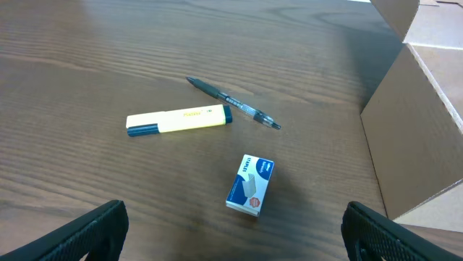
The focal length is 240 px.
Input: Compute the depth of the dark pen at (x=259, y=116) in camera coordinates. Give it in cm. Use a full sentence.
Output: The range from the camera to the dark pen at (x=259, y=116) is 27.9 cm.
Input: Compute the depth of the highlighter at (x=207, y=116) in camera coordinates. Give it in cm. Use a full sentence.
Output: The range from the camera to the highlighter at (x=207, y=116) is 26.7 cm.
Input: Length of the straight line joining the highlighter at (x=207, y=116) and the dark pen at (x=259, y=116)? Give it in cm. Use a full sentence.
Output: The Euclidean distance from the highlighter at (x=207, y=116) to the dark pen at (x=259, y=116) measures 6.1 cm.
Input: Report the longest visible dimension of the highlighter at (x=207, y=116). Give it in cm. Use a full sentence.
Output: The maximum extent of the highlighter at (x=207, y=116) is roughly 11.6 cm.
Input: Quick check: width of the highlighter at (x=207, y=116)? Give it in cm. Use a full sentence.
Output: For the highlighter at (x=207, y=116), the width is 2.2 cm.
